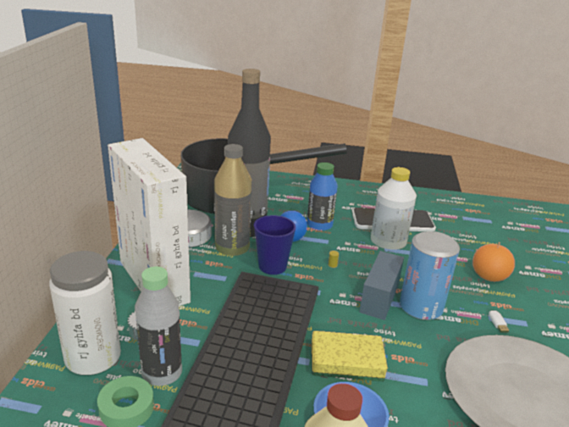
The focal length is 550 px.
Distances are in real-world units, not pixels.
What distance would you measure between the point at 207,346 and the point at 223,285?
159 mm

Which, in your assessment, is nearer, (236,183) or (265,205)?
(236,183)

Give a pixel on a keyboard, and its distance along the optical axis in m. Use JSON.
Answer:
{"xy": [247, 357], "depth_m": 0.730}

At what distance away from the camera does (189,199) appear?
1100 millimetres

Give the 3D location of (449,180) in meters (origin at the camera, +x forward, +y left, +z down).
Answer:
(2.747, -0.807, -0.160)

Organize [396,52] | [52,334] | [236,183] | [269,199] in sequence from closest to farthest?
[52,334], [236,183], [269,199], [396,52]

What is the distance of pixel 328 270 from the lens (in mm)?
940

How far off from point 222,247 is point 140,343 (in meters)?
0.314

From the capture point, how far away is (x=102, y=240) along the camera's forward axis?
4.592ft

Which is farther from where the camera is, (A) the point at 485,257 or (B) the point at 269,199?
(B) the point at 269,199

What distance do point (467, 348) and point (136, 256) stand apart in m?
0.499

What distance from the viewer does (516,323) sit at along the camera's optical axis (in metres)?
0.852

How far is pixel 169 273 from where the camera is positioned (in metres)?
0.793

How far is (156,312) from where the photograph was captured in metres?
0.639

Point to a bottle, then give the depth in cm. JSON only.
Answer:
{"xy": [394, 211], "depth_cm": 97.2}

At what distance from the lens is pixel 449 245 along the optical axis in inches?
31.62

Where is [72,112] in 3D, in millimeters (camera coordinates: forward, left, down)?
(1168, 464, -222)

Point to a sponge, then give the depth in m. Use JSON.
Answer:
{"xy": [348, 356], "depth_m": 0.730}

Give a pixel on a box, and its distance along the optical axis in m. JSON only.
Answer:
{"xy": [151, 214], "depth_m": 0.729}

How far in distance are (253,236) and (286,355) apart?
1.068ft

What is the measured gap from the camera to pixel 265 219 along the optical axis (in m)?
0.923
